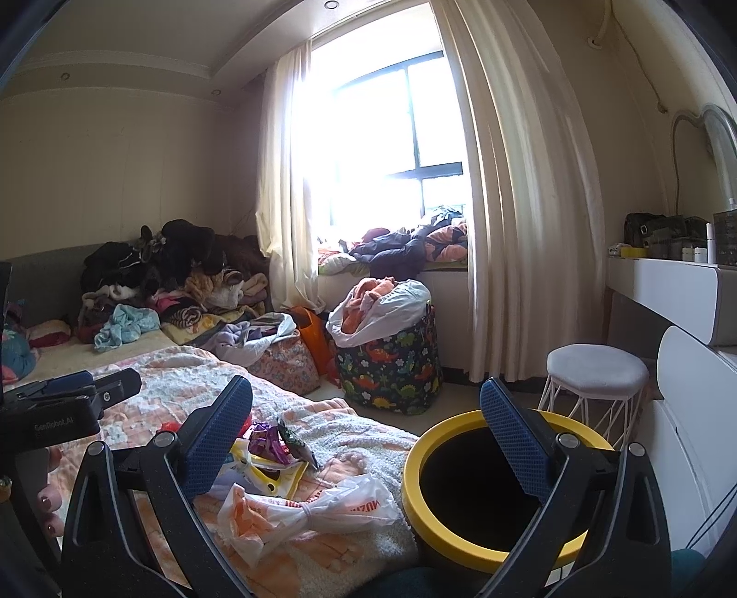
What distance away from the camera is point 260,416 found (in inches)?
16.69

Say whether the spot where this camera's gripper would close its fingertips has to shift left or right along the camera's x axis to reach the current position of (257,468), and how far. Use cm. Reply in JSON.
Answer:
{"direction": "left", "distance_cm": 12.3}

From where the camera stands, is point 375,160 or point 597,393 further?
point 375,160

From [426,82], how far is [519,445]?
277.7 centimetres

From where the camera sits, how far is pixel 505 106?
1.005m

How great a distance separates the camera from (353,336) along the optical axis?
1.206 meters

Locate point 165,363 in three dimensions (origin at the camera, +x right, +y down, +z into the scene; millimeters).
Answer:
(-576, 175, 645)

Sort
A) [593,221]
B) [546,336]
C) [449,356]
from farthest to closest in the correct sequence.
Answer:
[449,356] → [546,336] → [593,221]

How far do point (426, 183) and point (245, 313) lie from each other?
1738 millimetres

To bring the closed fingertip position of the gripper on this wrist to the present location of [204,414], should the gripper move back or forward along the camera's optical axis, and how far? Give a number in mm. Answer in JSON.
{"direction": "back", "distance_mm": 48}

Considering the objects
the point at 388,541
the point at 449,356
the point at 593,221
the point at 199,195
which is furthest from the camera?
the point at 199,195

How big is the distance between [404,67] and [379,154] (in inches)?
38.79

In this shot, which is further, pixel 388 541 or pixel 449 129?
pixel 449 129

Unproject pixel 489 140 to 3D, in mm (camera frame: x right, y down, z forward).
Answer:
(575, -758, 1078)

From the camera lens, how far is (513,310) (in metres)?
1.163

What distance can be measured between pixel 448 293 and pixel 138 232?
7.862 ft

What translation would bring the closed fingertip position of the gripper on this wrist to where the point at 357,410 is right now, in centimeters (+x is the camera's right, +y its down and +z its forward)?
(-4.8, 50.0, 120.9)

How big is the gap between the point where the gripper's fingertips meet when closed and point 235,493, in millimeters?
177

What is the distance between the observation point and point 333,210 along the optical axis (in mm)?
2584

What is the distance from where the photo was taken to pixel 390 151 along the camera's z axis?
7.402ft

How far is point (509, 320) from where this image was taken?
3.877 ft

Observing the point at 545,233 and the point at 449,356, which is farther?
the point at 449,356

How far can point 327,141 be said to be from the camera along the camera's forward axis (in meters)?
2.445

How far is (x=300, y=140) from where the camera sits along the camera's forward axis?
1728 mm

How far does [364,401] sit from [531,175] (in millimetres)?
1361

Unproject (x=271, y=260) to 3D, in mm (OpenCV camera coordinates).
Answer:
(-702, -307, 1987)

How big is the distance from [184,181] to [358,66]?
6.580 ft
